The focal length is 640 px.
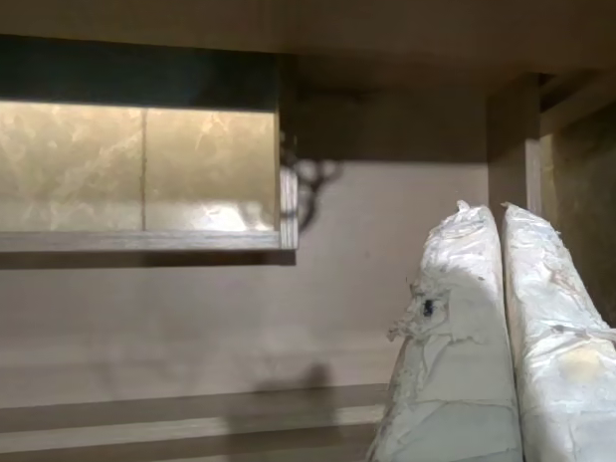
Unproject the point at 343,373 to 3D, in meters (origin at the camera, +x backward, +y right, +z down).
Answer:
(-0.760, 0.044, 0.170)

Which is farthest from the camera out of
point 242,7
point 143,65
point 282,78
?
point 143,65

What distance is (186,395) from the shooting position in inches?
29.35

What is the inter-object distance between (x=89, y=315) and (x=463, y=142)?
0.473 meters

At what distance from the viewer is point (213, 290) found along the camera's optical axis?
756mm

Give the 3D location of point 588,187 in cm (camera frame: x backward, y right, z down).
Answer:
(-75.6, 35.0, -5.6)

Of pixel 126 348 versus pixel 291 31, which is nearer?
pixel 291 31

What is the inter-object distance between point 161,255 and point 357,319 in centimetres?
23.0

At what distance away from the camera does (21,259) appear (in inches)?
28.93

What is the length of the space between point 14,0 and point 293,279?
0.393m

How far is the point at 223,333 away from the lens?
2.473 feet

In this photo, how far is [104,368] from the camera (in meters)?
0.741

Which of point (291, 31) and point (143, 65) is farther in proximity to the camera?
point (143, 65)

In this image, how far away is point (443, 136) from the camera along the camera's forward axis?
0.791 metres

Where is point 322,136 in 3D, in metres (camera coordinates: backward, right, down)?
(-0.779, 0.021, -0.111)

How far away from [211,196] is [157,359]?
0.650 feet

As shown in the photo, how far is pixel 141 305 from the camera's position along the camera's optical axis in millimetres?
748

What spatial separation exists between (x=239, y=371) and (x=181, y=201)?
21.3cm

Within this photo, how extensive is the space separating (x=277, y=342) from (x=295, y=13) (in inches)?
15.60

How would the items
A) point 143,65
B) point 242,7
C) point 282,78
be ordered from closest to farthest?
point 242,7 < point 282,78 < point 143,65

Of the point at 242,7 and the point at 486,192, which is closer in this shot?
the point at 242,7

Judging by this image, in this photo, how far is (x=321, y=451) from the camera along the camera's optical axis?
22.58 inches

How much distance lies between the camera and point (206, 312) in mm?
753
